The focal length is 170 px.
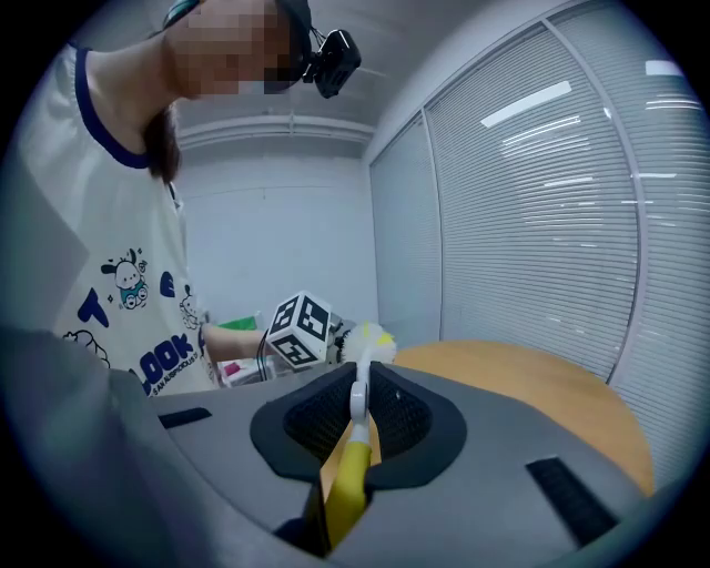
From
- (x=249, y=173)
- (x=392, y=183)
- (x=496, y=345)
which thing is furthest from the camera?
(x=249, y=173)

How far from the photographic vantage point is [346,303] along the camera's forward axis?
2.084m

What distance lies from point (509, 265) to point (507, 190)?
359mm

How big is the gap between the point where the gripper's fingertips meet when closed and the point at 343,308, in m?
2.016

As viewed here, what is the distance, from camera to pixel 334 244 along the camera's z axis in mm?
1964

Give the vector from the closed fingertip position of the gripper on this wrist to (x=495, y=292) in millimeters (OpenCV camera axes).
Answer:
(693, 16, 632)

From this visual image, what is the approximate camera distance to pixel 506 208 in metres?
0.614

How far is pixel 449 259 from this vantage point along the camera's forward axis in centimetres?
99.5

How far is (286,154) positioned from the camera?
170.6cm

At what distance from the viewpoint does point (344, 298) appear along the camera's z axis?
2.067 m

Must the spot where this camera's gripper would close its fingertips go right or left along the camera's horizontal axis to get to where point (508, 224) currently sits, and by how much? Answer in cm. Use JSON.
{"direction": "right", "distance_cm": 69.1}

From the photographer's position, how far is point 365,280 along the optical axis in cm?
210.5

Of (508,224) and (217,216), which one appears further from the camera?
(217,216)

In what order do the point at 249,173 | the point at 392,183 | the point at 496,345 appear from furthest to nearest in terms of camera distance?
the point at 249,173, the point at 392,183, the point at 496,345

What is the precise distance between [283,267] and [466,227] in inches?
70.98

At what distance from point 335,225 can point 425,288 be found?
1.288 m

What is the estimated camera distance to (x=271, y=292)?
5.941 feet

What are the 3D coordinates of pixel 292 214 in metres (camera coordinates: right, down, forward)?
(-0.822, -0.750, 1.803)

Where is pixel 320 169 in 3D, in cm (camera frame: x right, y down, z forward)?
(-53.4, -136.9, 184.3)

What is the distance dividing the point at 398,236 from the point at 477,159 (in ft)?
2.888

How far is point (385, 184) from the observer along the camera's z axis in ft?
4.945

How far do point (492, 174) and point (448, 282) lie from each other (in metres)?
0.678

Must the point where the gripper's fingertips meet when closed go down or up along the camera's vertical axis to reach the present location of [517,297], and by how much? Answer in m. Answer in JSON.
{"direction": "down", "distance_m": 0.037}

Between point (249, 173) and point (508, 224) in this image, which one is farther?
point (249, 173)

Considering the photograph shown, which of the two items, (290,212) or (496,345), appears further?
(290,212)

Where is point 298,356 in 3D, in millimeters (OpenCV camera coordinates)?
(-82, 100, 197)

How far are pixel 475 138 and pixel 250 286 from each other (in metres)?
2.353
